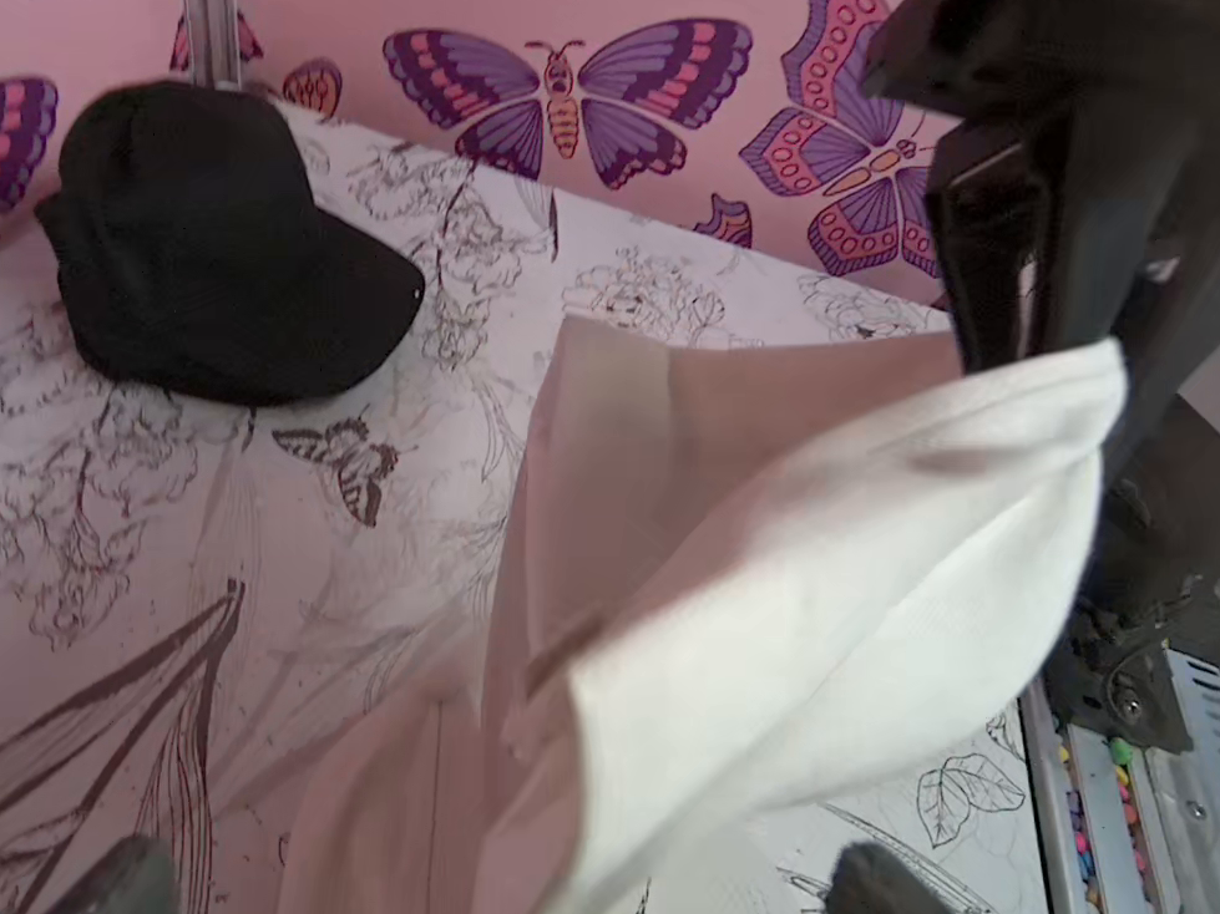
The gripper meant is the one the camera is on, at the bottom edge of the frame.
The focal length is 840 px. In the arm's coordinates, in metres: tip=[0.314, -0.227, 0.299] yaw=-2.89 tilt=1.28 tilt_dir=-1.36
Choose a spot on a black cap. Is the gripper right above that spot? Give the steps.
Black cap: pixel (207, 250)
Going straight down, the gripper lands: below the image
Gap right in the image ≈ -0.151 m
Gap up in the image ≈ 0.376 m
Image right, in the arm's axes = (cos(yaw), sin(yaw)) = (cos(-2.89), sin(-2.89)) = (-0.969, -0.249)
Image up, in the arm's axes = (-sin(yaw), cos(yaw)) = (0.249, -0.969)
Move = gap right · image right + gap up · image up = -0.151 · (-0.969, -0.249) + 0.376 · (0.249, -0.969) = (0.240, -0.327) m
Target = tip + move = (0.314, -0.227) + (0.240, -0.327) = (0.554, -0.554) m
Distance to move = √(0.240² + (-0.327)²) = 0.406 m
Lined up (within 0.02 m)? 0.406 ≥ 0.02, so no
